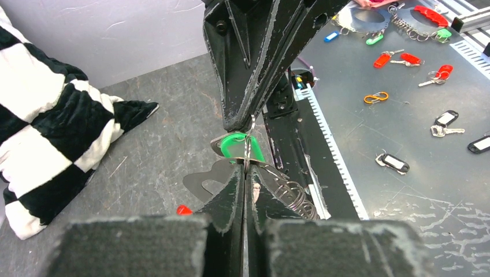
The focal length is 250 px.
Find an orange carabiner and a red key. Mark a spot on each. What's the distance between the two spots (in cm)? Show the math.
Orange carabiner: pixel (378, 98), depth ≈ 54.6 cm
Red key: pixel (407, 57), depth ≈ 59.1 cm
Difference in the image plane ≈ 14.1 cm
Depth difference = 59.1 − 54.6 = 4.5 cm
Straight-line distance = √(difference in the image plane² + depth difference²) = √(14.1² + 4.5²) = 14.8 cm
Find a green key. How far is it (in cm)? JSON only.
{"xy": [233, 141], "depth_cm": 14.7}
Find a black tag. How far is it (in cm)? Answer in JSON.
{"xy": [449, 115], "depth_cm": 47.8}
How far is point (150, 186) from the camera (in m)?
0.572
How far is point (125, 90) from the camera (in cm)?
83.4
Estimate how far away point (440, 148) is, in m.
0.452
